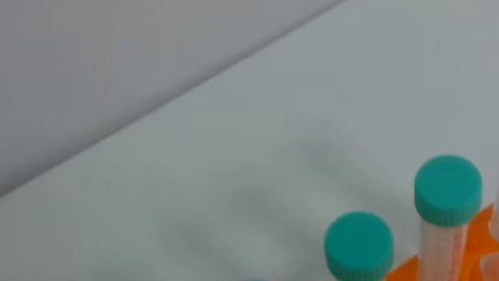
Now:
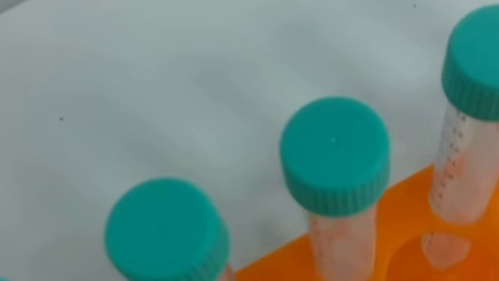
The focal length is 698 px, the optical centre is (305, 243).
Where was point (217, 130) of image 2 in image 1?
[190, 274]
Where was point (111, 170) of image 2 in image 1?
out of view
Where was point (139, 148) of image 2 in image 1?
out of view
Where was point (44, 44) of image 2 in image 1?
[51, 213]
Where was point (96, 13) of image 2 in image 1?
[92, 186]
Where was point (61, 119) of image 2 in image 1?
[65, 273]
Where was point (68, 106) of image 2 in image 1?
[71, 262]
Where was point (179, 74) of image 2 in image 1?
[159, 231]
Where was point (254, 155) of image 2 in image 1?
out of view
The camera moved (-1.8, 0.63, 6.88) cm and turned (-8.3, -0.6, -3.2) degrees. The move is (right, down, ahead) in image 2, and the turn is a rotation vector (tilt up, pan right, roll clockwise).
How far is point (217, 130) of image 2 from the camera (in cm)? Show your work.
Same point in image 1: (190, 274)
Lens distortion: small
With the camera's turn undone = (190, 274) rotated by (8.3, 0.6, 3.2) degrees = (198, 166)
Disparity in y = 166 − 130 = 36 px
Pixels from centre = 166 − 243 = -77 px
Depth = (focal length × move down − pixels from centre × move ahead) / disparity = (698 × 0.63 − (-77) × 6.88) / 36 = (439.74 − (-529.76)) / 36 = 969.5 / 36 = 26.9 cm
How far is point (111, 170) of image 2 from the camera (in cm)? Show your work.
Same point in image 1: out of view, so can't triangulate
Depth by eye ≈ 26.4 cm
